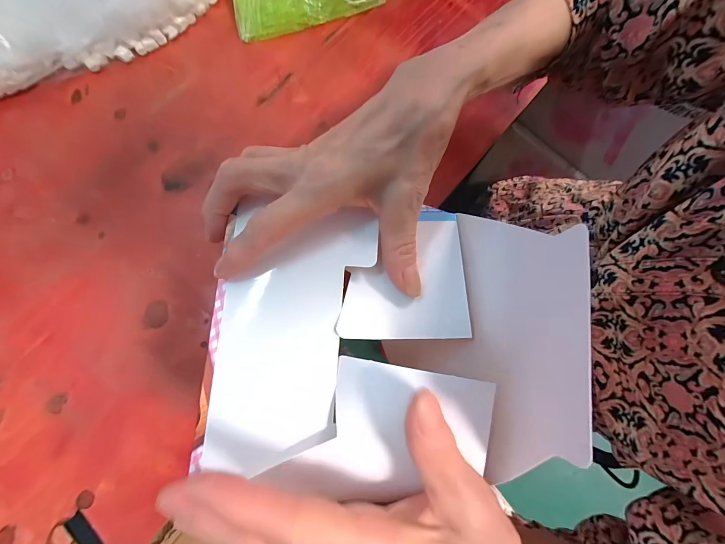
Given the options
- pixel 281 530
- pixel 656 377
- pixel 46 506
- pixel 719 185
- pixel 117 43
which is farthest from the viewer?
pixel 117 43

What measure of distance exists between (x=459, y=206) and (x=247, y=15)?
36.0cm

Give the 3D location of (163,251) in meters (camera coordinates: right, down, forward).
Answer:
(-0.210, -0.022, 0.331)

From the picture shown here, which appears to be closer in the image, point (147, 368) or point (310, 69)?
point (147, 368)

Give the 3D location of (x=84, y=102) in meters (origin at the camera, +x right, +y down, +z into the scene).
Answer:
(-0.317, -0.194, 0.358)

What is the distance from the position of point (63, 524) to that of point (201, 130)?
0.41 m

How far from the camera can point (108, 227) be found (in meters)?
0.33

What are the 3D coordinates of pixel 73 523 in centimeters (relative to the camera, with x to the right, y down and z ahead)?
(-26.4, 23.0, 28.7)

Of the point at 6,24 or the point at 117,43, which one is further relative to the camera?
the point at 117,43

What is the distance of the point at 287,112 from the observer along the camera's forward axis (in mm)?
360

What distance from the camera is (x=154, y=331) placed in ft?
1.03

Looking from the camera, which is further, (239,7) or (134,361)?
(239,7)

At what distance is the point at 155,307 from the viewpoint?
320 mm

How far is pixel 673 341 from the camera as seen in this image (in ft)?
0.71

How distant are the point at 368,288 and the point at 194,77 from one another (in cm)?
36.1

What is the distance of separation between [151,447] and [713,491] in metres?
0.42

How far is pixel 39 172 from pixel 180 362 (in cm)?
26.2

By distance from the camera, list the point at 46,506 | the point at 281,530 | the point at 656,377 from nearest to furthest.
1. the point at 281,530
2. the point at 656,377
3. the point at 46,506

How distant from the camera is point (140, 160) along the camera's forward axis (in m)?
0.34

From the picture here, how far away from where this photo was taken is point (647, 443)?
22.5cm

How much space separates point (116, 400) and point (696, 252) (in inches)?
19.12

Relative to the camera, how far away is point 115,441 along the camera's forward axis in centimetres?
29.8

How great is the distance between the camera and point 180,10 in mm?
359
